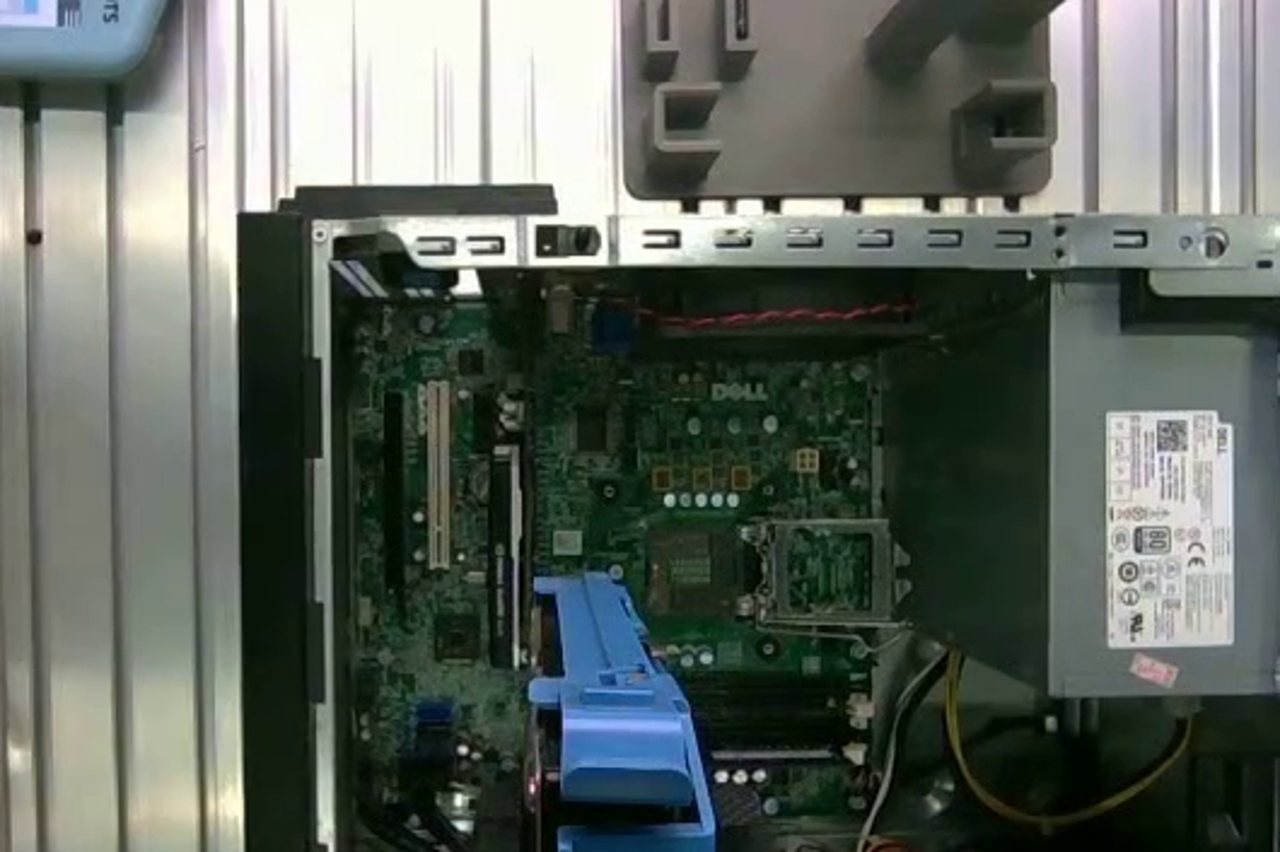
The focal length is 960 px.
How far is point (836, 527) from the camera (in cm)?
44.7
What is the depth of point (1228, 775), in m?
0.318
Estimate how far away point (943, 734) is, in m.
0.431
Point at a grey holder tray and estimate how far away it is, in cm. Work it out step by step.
Location: (851, 56)
Edges: (624, 33), (1046, 33)
Size in the image = 1046 - 624 = 422 px
True size ≈ 20.7 cm
Distance from the camera = focal length · true size / size in the image = 960 · 20.7 / 422 = 47.1 cm
